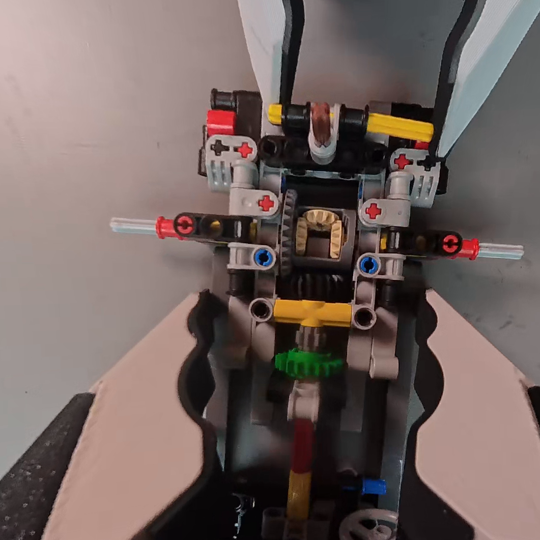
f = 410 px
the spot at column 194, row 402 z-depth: 10 cm
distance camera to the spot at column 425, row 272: 15 cm
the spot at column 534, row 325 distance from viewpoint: 14 cm
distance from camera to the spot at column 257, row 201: 13 cm
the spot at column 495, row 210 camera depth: 15 cm
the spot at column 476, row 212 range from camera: 15 cm
